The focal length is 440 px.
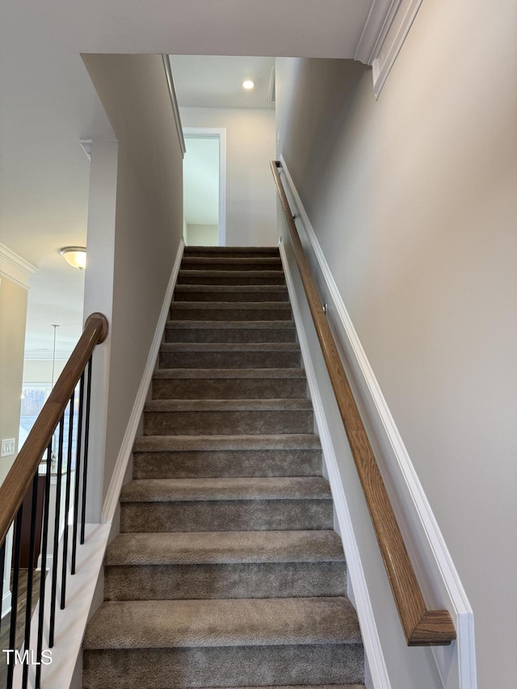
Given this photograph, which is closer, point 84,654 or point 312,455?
point 84,654

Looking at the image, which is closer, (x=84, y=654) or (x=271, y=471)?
(x=84, y=654)

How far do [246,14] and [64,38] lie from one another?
1.88ft

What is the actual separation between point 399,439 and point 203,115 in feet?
17.9

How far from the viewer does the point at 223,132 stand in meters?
5.52

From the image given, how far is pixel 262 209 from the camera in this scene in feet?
18.0

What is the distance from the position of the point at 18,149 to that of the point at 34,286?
2.58 metres

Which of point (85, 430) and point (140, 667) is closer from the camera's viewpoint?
point (140, 667)

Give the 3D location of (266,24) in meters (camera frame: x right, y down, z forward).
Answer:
(0.03, -0.96, 1.31)

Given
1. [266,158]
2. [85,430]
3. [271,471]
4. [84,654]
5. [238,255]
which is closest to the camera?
[84,654]

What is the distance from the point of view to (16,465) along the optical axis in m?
1.17

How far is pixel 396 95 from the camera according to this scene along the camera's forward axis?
127 cm

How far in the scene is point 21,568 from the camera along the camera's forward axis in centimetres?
485

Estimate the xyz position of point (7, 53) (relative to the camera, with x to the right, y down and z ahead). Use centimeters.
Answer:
(-81, -94, 142)

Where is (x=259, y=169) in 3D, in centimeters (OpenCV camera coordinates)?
(2, -221, 552)

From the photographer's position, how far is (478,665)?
845 millimetres

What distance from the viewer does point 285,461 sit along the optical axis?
215 cm

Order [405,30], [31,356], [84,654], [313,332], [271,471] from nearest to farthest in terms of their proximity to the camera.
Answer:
[405,30]
[84,654]
[271,471]
[313,332]
[31,356]

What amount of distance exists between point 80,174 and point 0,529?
1.78m

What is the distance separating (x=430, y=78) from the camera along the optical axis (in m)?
1.05

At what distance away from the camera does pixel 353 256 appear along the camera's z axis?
5.51ft

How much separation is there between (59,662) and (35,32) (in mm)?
1918

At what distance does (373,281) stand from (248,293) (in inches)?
85.1
